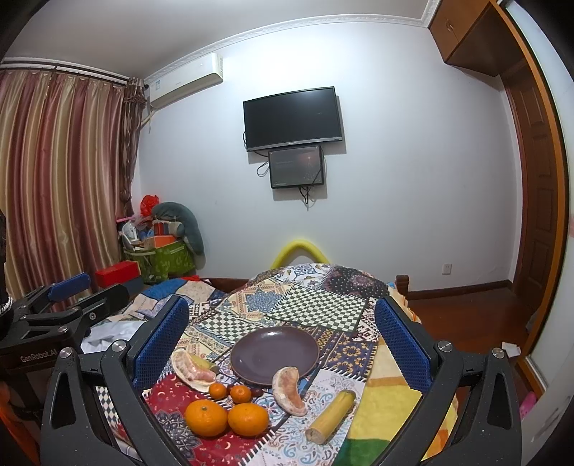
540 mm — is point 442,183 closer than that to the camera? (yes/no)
no
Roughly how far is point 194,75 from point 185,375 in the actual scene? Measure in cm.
216.7 cm
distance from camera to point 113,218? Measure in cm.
164.7 cm
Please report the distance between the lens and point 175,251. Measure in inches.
69.2 in
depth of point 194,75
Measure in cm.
150.3 cm
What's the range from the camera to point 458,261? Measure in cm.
141.5 cm
